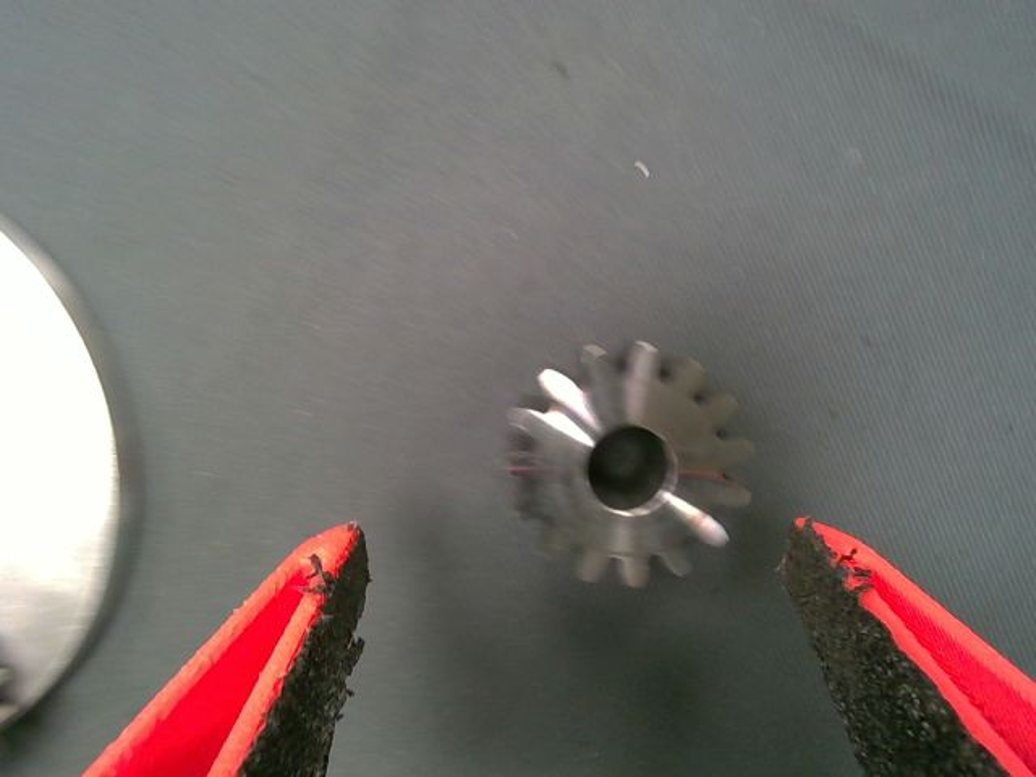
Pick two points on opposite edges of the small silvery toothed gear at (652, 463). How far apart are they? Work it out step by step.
True span ≈ 4.5 cm
Opposite edges: (514, 472), (748, 457)
Apparent span = √((748 − 514)² + (472 − 457)²) = 234 px
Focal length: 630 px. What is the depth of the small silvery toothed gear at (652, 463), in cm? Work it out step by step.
Depth = focal length × true span ÷ apparent span = 630 × 4.5 ÷ 234 = 12.1 cm
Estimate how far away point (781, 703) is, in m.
0.138
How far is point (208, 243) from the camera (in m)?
0.129
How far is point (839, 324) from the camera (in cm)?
12.9
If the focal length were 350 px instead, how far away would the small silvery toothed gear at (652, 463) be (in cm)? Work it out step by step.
Depth = focal length × true span ÷ apparent span = 350 × 4.5 ÷ 234 = 6.7 cm
